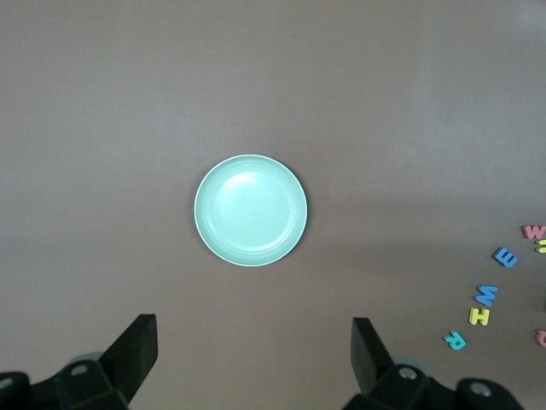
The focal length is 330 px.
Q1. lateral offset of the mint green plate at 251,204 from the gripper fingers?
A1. left 35 mm

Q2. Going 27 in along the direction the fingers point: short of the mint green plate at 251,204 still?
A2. no

